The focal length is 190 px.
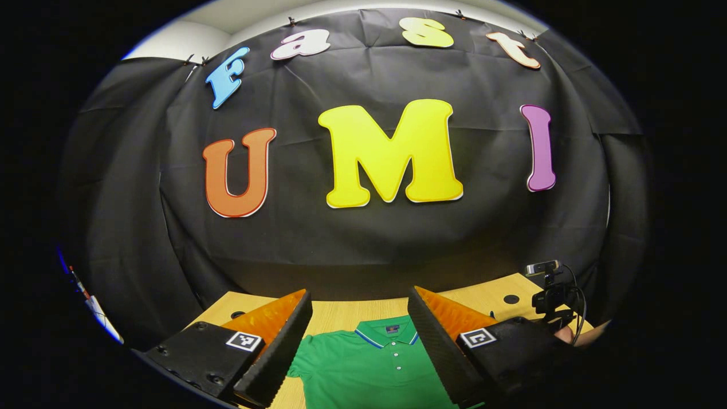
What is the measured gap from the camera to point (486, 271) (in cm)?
46.4

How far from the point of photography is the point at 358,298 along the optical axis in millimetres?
455

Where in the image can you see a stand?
(548, 291)

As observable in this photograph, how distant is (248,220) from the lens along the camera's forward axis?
416mm

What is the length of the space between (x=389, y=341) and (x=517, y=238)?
494 mm

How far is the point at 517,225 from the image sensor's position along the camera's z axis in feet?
1.35

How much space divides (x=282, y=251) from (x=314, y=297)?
0.18 m

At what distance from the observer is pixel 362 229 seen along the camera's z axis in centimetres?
41.7

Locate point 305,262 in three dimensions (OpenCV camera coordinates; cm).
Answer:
(-15.0, 16.8, 43.3)

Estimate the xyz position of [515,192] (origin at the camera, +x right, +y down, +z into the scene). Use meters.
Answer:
(0.435, -0.042, 0.391)

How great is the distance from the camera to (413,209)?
1.357 ft

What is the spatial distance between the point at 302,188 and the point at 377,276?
31.2 centimetres

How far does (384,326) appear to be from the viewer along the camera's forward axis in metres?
0.36

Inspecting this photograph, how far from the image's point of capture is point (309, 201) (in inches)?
16.14

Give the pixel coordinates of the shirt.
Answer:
(368, 371)

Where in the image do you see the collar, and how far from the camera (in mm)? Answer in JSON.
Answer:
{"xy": [387, 334], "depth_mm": 330}

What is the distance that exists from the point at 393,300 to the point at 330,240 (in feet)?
0.90
